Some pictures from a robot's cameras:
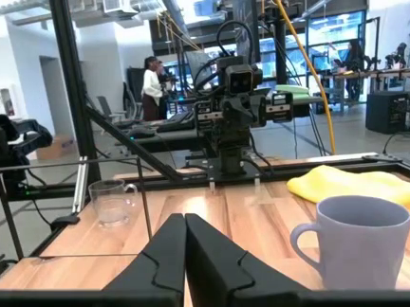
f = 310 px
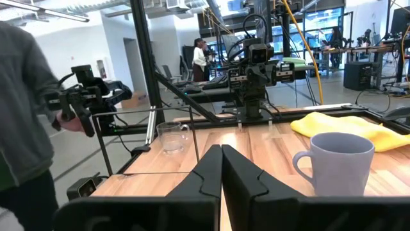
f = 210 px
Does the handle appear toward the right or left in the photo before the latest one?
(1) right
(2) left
1
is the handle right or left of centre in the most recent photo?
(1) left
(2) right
2
